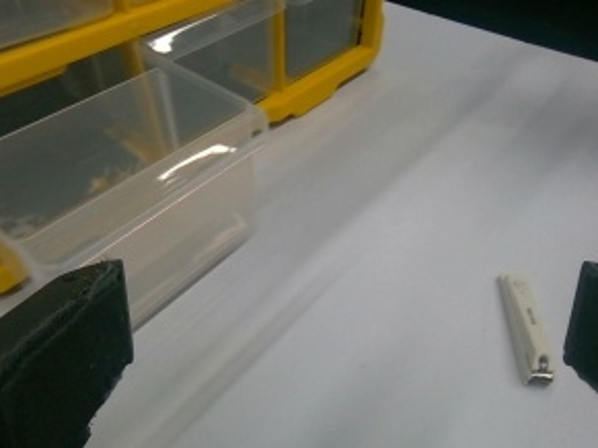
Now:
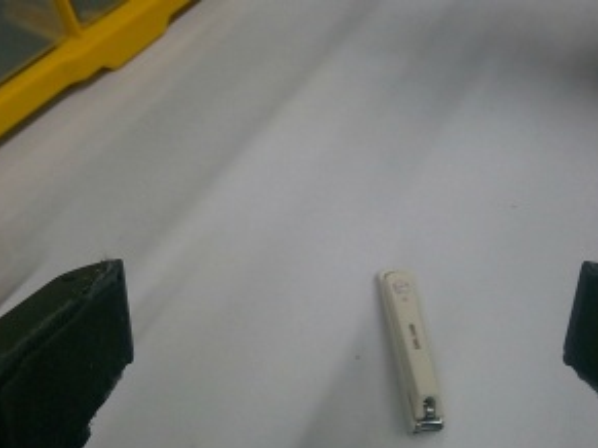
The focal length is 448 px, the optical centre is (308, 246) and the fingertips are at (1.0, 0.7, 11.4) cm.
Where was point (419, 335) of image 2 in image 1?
[535, 316]
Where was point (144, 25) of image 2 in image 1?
[321, 89]
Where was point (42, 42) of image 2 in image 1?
[257, 93]
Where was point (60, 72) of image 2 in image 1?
[266, 114]
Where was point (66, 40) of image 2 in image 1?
[273, 93]
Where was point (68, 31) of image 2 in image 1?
[276, 87]
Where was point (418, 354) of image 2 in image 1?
[534, 327]
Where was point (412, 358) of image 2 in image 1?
[529, 330]
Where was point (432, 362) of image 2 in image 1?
[545, 334]
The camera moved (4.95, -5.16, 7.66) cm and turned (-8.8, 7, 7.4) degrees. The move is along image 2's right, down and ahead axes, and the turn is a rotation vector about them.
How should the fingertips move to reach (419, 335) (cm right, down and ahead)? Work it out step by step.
Same point in image 1: (535, 316)
Lens distortion: small
With the camera's turn undone = (535, 316) rotated by (8.8, -7, -7.4) degrees = (471, 220)
Disparity in y = 220 − 335 = -115 px
Pixels from centre = 220 − 246 = -26 px
Depth = (focal length × move down − pixels from centre × move ahead) / disparity = (448 × (-5.16) − (-26) × 7.66) / (-115) = (-2311.68 − (-199.16)) / (-115) = -2112.52 / (-115) = 18.4 cm
Right of the camera = (x − centre x) × depth / focal length = (419 − 308) × 18.4 / 448 = 4.6 cm
Down from the camera = (y − centre y) × depth / focal length = (335 − 246) × 18.4 / 448 = 3.7 cm
From the fingertips = (right, down, depth) − fingertips = (4.6, 3.7, 18.4) − (1.0, 0.7, 11.4) = (3.6, 3.0, 7.0) cm
Between the fingers? no
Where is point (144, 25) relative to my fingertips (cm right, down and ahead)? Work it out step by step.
Same point in image 1: (321, 89)
Lens distortion: small
With the camera's turn undone = (321, 89) rotated by (8.8, -7, -7.4) degrees = (239, 9)
Disparity in x = 239 − 144 = 95 px
Pixels from centre = 239 − 308 = -69 px
Depth = (focal length × move right − pixels from centre × move ahead) / disparity = (448 × 4.95 − (-69) × 7.66) / 95 = (2217.6 − (-528.54)) / 95 = 2746.14 / 95 = 28.9 cm
Right of the camera ≈ -10.7 cm
Down from the camera ≈ -14.4 cm
From the fingertips = (right, down, depth) − fingertips = (-10.7, -14.4, 28.9) − (1.0, 0.7, 11.4) = (-11.7, -15.1, 17.5) cm
Between the fingers? no
